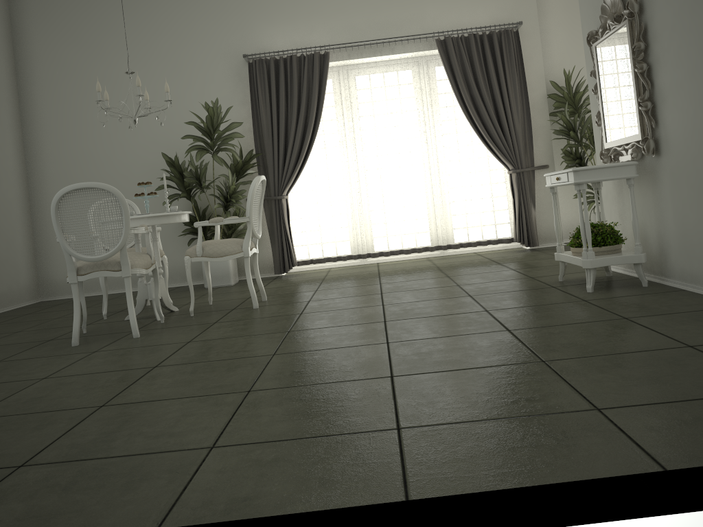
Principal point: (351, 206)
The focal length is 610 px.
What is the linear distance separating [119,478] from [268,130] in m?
5.65

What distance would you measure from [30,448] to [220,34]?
6.08 meters

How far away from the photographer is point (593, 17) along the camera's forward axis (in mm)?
4607

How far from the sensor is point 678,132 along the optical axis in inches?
140

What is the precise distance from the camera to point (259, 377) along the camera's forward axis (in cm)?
269

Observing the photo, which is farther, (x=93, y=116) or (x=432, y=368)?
(x=93, y=116)

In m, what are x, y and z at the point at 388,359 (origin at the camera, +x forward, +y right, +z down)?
(2.74, 0.17, 0.69)

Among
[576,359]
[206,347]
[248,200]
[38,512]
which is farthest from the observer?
[248,200]

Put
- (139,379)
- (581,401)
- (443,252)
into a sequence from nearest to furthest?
(581,401) → (139,379) → (443,252)

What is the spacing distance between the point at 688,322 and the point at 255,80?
5.50 m

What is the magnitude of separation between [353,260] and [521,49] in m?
3.21

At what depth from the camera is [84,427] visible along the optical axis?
7.37ft

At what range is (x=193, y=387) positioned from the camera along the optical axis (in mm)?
2638

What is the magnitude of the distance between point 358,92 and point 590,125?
284 centimetres

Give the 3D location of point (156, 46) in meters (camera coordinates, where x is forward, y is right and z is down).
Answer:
(7.41, -2.38, -1.96)

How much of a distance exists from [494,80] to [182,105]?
12.3 feet

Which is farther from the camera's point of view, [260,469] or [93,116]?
[93,116]

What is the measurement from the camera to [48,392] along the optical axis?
284 cm

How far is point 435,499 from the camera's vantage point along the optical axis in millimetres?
1613

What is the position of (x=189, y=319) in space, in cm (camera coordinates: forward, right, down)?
(461, -123, 86)

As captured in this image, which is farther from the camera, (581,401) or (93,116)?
(93,116)

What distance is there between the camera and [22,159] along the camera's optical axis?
7.40 m

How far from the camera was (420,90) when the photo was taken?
726 centimetres
